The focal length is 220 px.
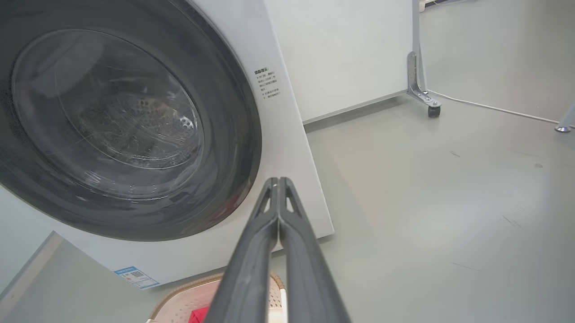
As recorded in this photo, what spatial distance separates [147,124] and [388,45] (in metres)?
0.94

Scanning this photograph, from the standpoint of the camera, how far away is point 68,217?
1.407 feet

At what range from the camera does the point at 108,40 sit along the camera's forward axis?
0.31 metres

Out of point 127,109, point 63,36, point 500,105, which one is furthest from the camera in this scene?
point 500,105

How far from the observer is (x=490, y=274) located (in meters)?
0.45

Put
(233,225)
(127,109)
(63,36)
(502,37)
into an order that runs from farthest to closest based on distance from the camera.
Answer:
(502,37) > (233,225) > (127,109) > (63,36)

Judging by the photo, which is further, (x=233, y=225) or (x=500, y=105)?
(x=500, y=105)

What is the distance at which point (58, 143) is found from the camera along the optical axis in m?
0.40

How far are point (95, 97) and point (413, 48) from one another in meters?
1.10

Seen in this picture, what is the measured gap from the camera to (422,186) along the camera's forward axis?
0.68m

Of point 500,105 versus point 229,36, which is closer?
point 229,36

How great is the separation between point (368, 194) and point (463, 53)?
4.207 ft

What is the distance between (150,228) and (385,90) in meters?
1.05

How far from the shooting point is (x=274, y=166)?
18.13 inches

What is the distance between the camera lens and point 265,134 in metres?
0.42

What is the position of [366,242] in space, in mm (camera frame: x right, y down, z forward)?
(214, 174, 597)

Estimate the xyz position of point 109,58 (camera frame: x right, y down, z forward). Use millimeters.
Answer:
(-282, -190, 336)

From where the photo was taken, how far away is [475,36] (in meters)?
1.44

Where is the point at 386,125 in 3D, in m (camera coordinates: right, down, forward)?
(0.447, -0.240, 0.992)

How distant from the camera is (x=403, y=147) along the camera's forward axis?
2.764 ft

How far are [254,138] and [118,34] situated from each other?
0.24 meters

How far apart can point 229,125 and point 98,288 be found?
2.765 ft
